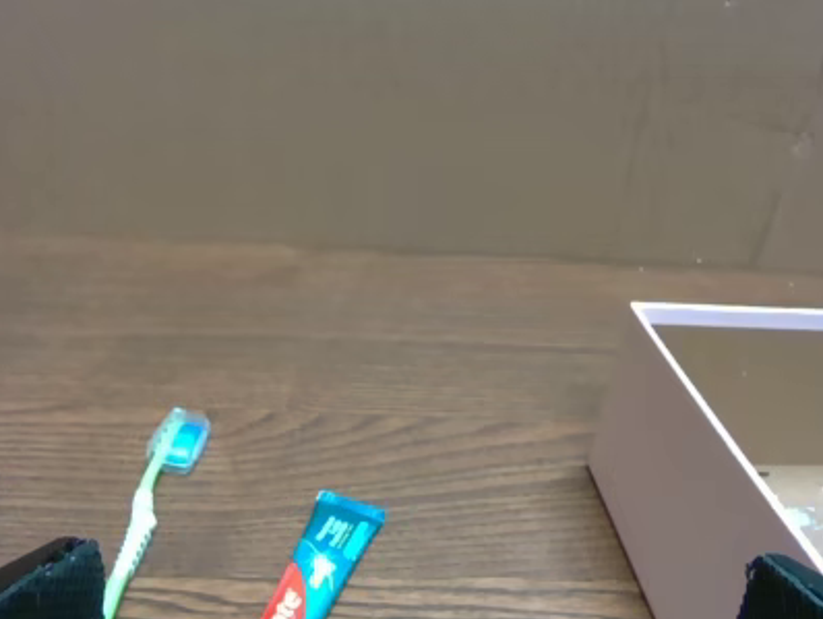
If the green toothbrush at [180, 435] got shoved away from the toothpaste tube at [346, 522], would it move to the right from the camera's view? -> no
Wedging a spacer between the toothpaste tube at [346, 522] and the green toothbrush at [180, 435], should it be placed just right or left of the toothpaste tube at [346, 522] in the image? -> left
